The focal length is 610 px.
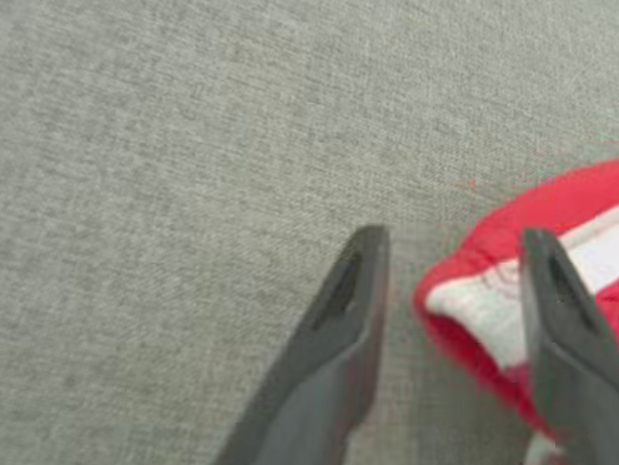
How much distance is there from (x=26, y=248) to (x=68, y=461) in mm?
40

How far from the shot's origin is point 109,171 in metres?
0.136

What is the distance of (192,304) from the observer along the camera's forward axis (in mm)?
129

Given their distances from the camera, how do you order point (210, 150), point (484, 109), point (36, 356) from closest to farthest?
1. point (36, 356)
2. point (210, 150)
3. point (484, 109)

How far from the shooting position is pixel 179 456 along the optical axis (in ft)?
0.388

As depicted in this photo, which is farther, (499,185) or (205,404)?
(499,185)

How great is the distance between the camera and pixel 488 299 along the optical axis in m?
0.121

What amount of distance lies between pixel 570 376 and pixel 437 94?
0.114m

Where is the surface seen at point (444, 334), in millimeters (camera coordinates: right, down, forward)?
(30, 22, 131)

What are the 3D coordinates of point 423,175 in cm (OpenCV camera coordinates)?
(3.0, -1.5, 15.7)

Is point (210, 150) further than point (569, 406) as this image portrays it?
Yes

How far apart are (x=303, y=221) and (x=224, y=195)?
18 mm

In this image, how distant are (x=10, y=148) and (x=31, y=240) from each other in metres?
0.020

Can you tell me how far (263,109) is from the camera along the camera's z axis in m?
0.152

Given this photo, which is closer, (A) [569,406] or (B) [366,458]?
(A) [569,406]

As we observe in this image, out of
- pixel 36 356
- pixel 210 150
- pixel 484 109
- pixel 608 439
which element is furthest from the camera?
pixel 484 109

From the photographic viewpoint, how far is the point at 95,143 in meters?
0.138

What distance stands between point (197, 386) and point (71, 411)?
0.021m

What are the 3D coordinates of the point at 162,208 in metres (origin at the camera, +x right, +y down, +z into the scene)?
(-0.030, -0.005, 0.136)

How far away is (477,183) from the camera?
0.527ft

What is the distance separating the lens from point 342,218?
0.477 ft

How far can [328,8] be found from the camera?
0.172 m

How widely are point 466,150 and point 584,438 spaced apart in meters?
0.110
